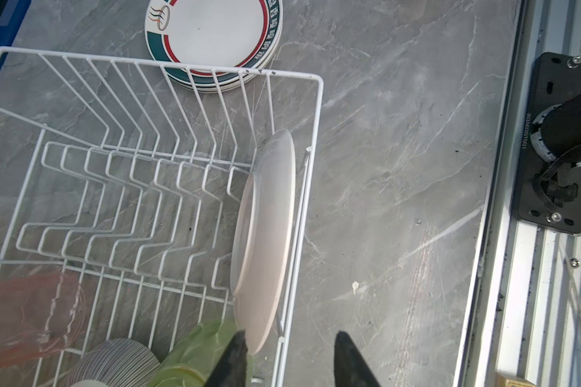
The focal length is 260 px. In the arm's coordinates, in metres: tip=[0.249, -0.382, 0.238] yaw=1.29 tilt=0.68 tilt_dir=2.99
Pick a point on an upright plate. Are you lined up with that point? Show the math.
Upright plate: at (266, 227)
Going straight down, the gripper lands at: (308, 285)
Offset right in the picture ≈ -0.022 m
Offset up in the picture ≈ 0.048 m
Picture right, in the arm's axes = (cos(yaw), sin(yaw)) = (cos(1.29), sin(1.29)) = (0.277, 0.961)
Picture up, in the arm's axes = (-sin(yaw), cos(yaw)) = (-0.961, 0.277)
Move = offset right · picture right + offset up · picture up = -0.022 · (0.277, 0.961) + 0.048 · (-0.961, 0.277) = (-0.052, -0.008) m
New position = tip + move = (0.249, -0.382) + (-0.052, -0.008) = (0.197, -0.390) m
Distance to move = √((-0.052)² + (-0.008)²) = 0.053 m
Lined up (within 0.02 m)? 0.053 ≥ 0.02, so no
